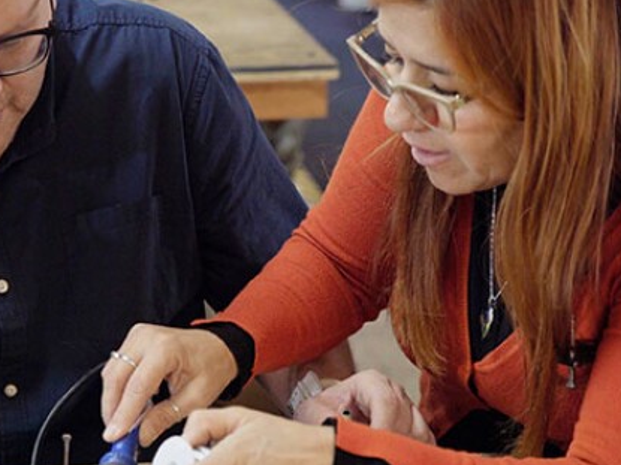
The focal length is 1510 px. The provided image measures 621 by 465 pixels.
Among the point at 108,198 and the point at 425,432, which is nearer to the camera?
the point at 425,432

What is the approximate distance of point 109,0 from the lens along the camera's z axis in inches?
73.4

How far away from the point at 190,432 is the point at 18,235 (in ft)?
1.93

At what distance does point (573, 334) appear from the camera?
1421 mm

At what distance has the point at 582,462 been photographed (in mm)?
1295

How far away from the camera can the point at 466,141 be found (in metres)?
1.37

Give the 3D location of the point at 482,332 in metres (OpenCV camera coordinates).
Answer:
(0.18, 0.10, 1.56)

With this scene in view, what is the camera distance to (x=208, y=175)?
6.08 ft

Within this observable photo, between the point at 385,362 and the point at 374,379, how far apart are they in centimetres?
252

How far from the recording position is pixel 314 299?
5.51 feet

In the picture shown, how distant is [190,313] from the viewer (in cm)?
189

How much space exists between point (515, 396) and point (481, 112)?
345 mm

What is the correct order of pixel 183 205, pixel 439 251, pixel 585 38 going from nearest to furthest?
1. pixel 585 38
2. pixel 439 251
3. pixel 183 205

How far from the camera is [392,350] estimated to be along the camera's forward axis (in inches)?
164

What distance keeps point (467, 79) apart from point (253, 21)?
1.97 metres

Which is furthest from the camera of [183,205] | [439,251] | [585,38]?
[183,205]

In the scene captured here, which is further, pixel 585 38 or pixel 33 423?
pixel 33 423

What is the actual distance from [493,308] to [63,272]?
53 centimetres

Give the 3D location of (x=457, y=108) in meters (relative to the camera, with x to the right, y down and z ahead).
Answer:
(0.13, -0.11, 1.34)

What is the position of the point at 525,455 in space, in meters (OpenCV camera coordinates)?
(0.21, 0.21, 1.46)

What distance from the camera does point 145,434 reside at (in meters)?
1.46

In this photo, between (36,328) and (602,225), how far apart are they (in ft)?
2.32
